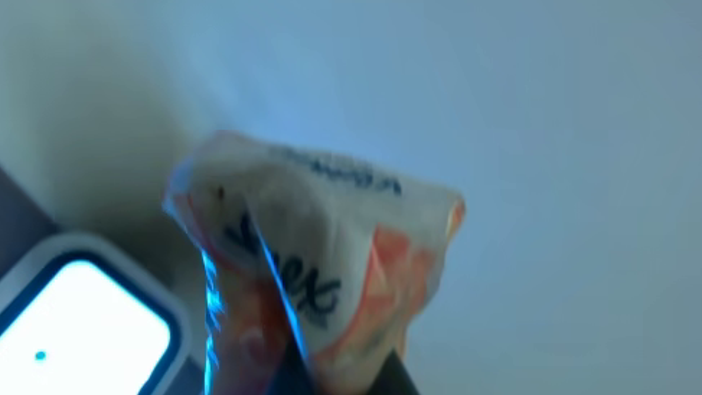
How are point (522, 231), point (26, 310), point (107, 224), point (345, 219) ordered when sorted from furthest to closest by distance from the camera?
point (107, 224) > point (522, 231) > point (26, 310) > point (345, 219)

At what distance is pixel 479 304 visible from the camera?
0.249 m

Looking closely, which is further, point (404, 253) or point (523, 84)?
point (523, 84)

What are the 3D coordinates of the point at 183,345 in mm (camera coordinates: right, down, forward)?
(-81, 72, 222)

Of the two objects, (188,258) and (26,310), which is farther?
(188,258)

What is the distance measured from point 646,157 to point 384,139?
4.24 inches

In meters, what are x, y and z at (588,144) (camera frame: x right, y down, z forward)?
(0.096, -0.021, 0.194)

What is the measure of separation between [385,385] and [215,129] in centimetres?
17.7

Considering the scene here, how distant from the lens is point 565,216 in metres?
0.213

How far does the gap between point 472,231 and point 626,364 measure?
12.0cm

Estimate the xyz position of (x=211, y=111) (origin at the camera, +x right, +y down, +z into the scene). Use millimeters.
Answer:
(-66, -40, 216)

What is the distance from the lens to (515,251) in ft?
0.743

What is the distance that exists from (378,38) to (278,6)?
41mm

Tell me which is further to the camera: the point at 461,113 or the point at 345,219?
the point at 461,113

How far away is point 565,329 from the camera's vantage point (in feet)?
0.812

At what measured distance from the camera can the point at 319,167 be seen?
0.268ft

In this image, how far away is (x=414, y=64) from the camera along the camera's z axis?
0.187 metres

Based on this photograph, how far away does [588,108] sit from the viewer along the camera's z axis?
0.187 meters

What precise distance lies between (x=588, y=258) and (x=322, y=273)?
190 mm

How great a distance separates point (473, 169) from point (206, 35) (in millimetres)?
128

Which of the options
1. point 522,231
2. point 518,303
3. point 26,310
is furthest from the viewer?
point 518,303

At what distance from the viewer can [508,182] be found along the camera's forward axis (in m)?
0.208

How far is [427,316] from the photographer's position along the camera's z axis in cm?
26.1
